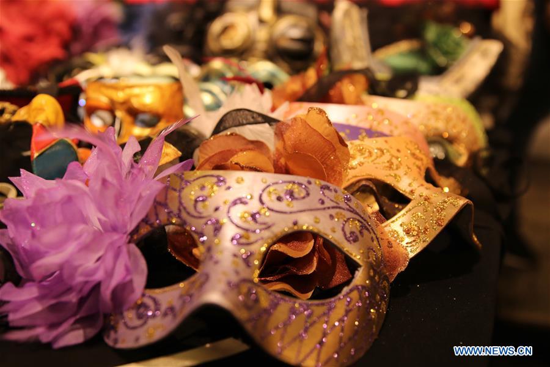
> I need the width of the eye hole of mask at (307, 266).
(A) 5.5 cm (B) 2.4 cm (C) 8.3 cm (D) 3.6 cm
(A)
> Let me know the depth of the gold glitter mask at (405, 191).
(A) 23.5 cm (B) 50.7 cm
(B)
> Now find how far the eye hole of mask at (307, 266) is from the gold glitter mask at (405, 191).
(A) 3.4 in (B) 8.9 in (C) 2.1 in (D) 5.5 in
(A)
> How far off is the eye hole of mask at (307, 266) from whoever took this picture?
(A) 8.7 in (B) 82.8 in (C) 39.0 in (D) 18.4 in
(D)
